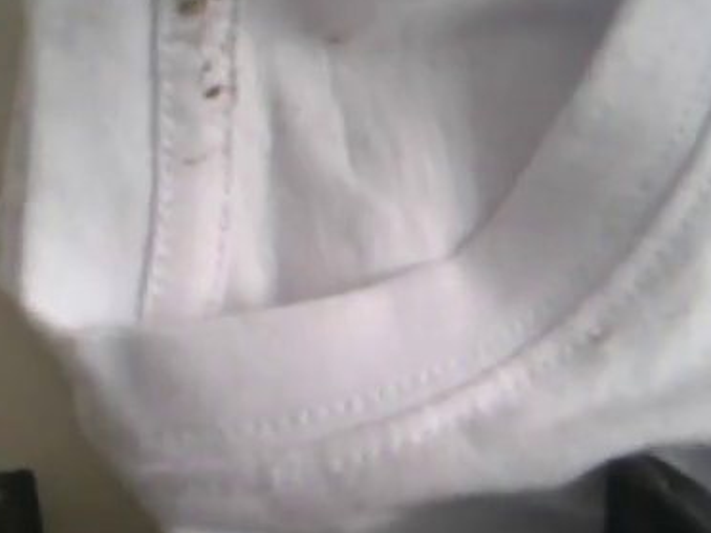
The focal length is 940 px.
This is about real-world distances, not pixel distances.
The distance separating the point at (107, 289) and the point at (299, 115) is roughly 3.3 centimeters.
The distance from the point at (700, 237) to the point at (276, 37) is 5.8 centimeters.
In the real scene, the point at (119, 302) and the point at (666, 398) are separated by 6.6 centimeters, point to point.
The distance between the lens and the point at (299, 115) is 12.3 centimeters.
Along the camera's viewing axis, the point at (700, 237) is 11.4 centimeters out.
